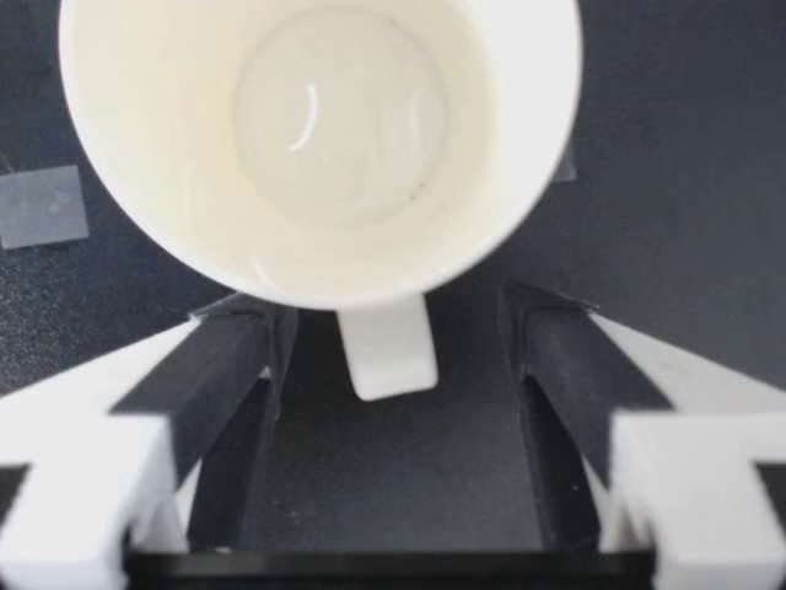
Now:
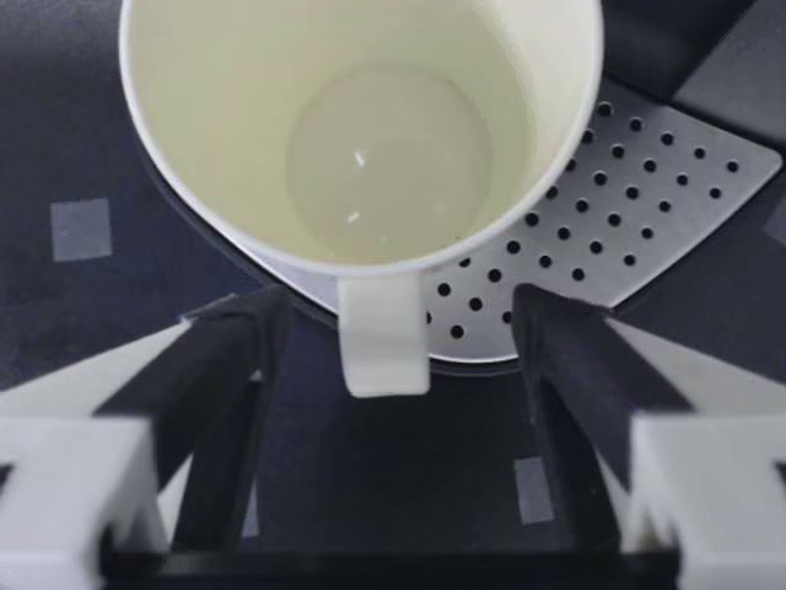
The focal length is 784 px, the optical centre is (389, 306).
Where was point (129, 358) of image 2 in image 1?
on the gripper
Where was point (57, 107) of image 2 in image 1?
out of view
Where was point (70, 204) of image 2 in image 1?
out of view
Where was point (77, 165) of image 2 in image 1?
out of view
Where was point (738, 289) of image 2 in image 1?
out of view
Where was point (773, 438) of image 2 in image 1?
on the gripper
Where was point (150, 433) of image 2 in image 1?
on the gripper
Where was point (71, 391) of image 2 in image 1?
on the gripper
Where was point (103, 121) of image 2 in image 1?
out of view
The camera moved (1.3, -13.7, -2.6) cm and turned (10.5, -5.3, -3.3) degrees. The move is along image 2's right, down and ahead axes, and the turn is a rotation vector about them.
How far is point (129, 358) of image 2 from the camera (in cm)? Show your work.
In image 1: it moves with the camera, so can't triangulate
Depth ~ 8.5 cm
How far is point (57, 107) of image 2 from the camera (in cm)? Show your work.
In image 1: out of view, so can't triangulate
Depth ~ 25.2 cm
